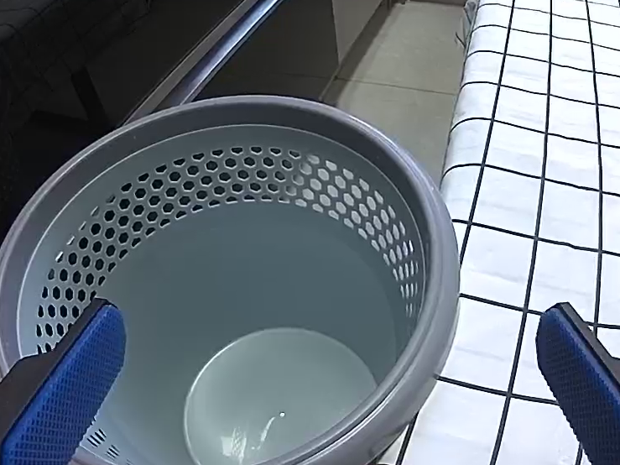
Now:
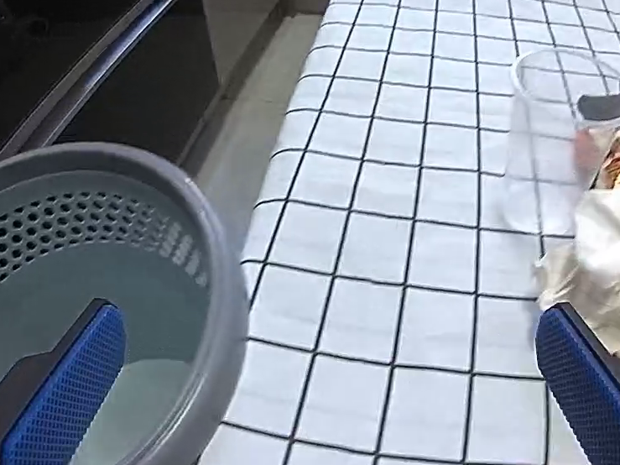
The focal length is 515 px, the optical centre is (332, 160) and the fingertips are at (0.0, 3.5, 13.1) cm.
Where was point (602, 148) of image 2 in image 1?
out of view
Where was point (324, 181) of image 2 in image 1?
[514, 150]
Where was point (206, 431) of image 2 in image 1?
[425, 388]
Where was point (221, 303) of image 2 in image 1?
[443, 258]
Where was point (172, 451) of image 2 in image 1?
[398, 408]
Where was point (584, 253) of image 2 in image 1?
out of view
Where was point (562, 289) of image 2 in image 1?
out of view
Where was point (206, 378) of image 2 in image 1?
[432, 335]
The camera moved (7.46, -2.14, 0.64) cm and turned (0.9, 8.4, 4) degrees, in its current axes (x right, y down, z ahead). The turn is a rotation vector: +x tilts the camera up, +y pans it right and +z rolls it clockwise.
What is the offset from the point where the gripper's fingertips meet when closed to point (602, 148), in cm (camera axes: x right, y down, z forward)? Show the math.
Match in image 1: out of view, so can't triangulate
Depth ≈ 24.5 cm
Right of the camera ≈ 14.3 cm
Down from the camera ≈ -0.6 cm
From the fingertips = (right, down, depth) − fingertips = (14.3, -0.6, 24.5) − (0.0, 3.5, 13.1) = (14.3, -4.1, 11.4) cm
Between the fingers? no
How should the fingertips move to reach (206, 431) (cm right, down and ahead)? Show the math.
Match in image 1: (425, 388)
Lens distortion: too large to triangulate
Depth ≈ 20.4 cm
Right of the camera ≈ -5.6 cm
Down from the camera ≈ 12.2 cm
From the fingertips = (right, down, depth) − fingertips = (-5.6, 12.2, 20.4) − (0.0, 3.5, 13.1) = (-5.6, 8.7, 7.3) cm
Between the fingers? no
